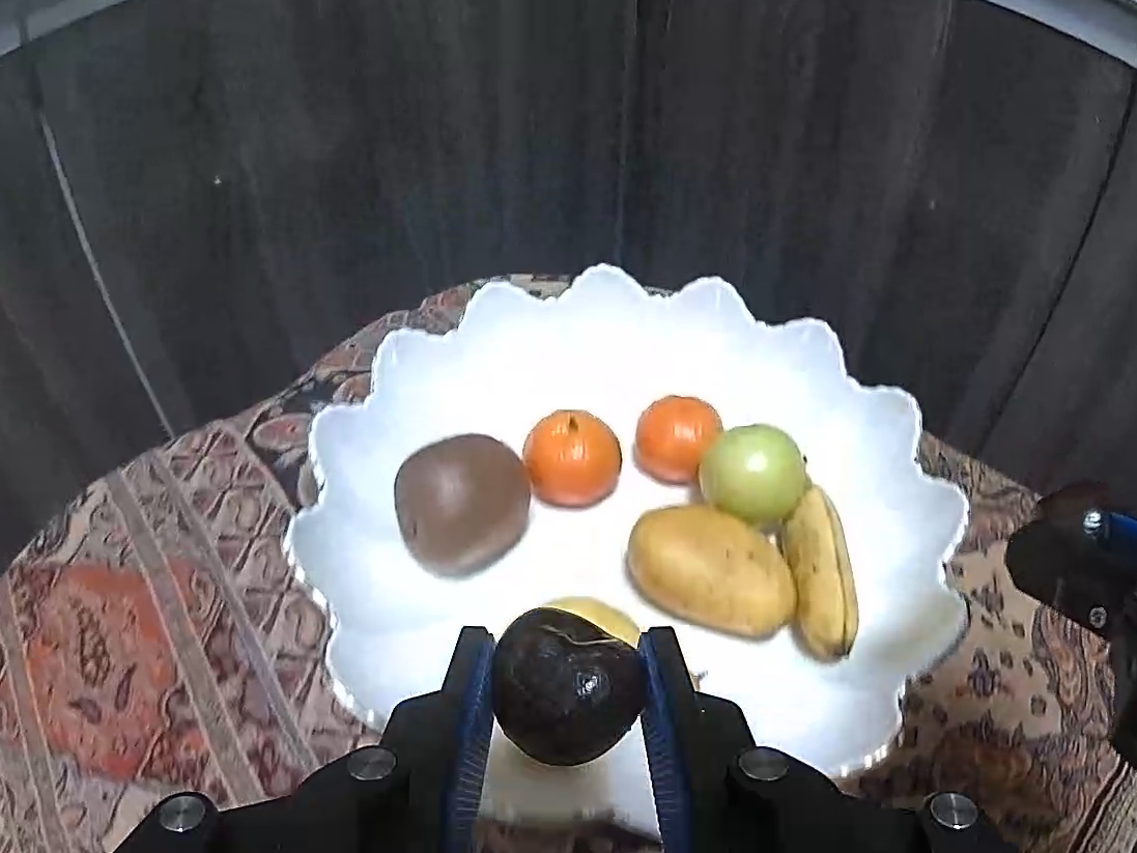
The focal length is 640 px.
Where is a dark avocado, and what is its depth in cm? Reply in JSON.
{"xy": [569, 689], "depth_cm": 10.6}
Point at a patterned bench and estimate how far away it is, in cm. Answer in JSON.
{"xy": [97, 640], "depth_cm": 25.6}
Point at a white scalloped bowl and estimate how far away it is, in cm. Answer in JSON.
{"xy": [875, 422], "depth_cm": 29.0}
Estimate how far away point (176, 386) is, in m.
0.383
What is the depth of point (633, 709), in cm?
10.8
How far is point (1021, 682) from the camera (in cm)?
24.0
